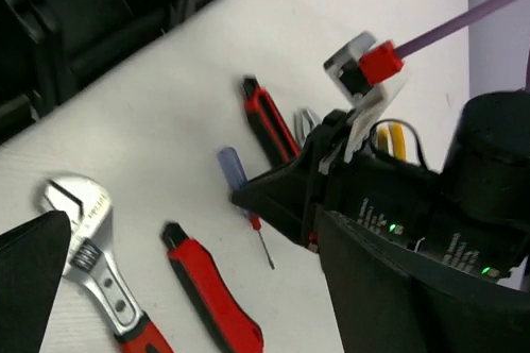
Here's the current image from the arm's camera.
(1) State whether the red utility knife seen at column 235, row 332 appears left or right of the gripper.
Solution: Looks like right.
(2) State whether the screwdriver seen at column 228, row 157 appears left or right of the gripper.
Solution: Looks like right.
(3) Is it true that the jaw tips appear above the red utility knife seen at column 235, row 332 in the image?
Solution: Yes.
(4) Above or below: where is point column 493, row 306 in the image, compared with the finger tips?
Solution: In the image, point column 493, row 306 is below the finger tips.
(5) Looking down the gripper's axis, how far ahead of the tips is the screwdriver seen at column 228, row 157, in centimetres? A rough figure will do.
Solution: Looks like 17 centimetres.
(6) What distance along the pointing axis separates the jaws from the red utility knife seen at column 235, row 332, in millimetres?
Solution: That'd be 38 millimetres.
